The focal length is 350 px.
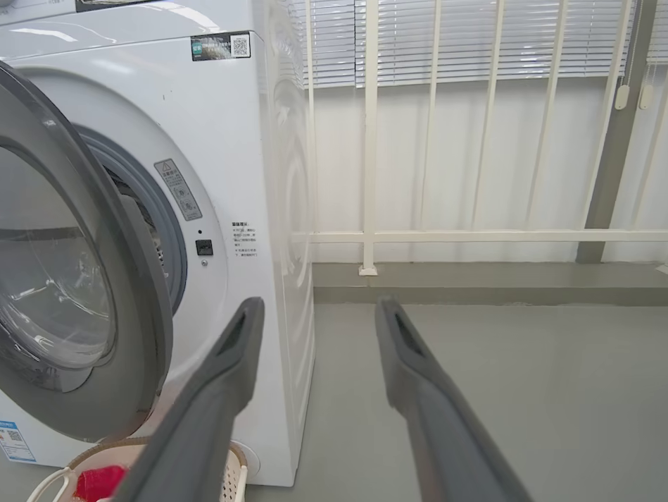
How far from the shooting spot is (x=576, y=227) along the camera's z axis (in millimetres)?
1269

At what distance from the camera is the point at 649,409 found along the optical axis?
73.2cm

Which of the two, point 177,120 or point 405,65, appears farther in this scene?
point 405,65

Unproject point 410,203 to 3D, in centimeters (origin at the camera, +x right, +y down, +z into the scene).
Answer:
(26.2, -16.7, 124.0)

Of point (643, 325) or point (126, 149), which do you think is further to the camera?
point (643, 325)

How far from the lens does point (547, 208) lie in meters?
1.252

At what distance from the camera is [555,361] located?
2.942ft

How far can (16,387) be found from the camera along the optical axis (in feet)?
1.448

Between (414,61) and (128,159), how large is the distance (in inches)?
35.91

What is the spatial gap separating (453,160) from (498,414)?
30.86 inches

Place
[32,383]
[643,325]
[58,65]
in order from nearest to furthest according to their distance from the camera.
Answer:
[58,65] → [32,383] → [643,325]

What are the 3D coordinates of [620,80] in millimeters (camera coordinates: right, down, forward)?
(889, -529, 1105)

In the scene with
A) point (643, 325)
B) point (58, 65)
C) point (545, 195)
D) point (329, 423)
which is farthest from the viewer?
point (545, 195)

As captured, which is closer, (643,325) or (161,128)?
(161,128)

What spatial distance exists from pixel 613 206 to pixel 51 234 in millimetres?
1552

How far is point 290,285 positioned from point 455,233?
0.823 metres

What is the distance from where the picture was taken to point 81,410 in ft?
1.345

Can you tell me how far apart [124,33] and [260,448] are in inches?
22.53

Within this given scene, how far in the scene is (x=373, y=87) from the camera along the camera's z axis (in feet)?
3.281

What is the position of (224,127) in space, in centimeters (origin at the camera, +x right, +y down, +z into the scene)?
(-12.1, -13.4, 36.9)

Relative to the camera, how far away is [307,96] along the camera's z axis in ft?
3.490

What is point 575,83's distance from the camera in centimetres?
111.8

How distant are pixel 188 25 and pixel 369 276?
37.92 inches
